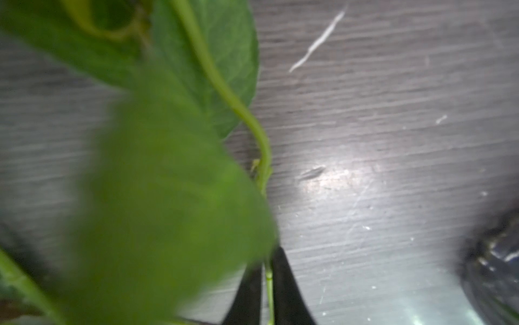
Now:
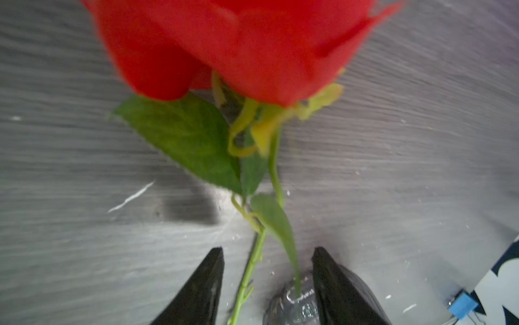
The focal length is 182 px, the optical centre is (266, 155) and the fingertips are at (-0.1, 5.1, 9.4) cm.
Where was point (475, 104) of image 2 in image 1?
out of view
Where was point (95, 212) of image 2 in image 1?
[276, 72]
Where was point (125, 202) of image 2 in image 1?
[309, 52]
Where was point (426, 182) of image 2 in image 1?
out of view
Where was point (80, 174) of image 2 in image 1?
[263, 4]
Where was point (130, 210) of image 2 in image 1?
[314, 68]
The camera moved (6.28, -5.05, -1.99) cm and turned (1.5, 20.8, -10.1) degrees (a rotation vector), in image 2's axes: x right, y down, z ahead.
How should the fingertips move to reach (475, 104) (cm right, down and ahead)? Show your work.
In image 1: out of view, so can't triangulate
Depth by eye ≈ 15.0 cm
Right of the camera ≈ 17.3 cm
Down from the camera ≈ -4.0 cm
Offset = (right, down, depth) - fingertips = (17.3, -4.0, 15.0) - (-0.1, 5.1, 9.4) = (17.4, -9.1, 5.6) cm
Between the fingers? no
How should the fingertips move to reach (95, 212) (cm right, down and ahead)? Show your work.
In image 1: (276, 72)
Lens distortion: small
Without the rotation = (276, 72) rotated by (-1.5, -20.8, 10.1) degrees = (223, 72)
Disparity in y = 72 - 212 = -140 px
Pixels from centre = 72 - 155 = -83 px
Depth = (focal length * move down - pixels from centre * move ahead) / disparity = (182 * (-5.05) - (-83) * (-1.99)) / (-140) = (-919.1 - 165.17) / (-140) = -1084.27 / (-140) = 7.7 cm
Right of the camera = (x - centre x) * depth / focal length = (95 - 266) * 7.7 / 182 = -7.2 cm
Down from the camera = (y - centre y) * depth / focal length = (212 - 155) * 7.7 / 182 = 2.4 cm
Offset = (right, down, depth) - fingertips = (-7.2, 2.4, 7.7) - (-0.1, 5.1, 9.4) = (-7.1, -2.7, -1.7) cm
Between the fingers? no
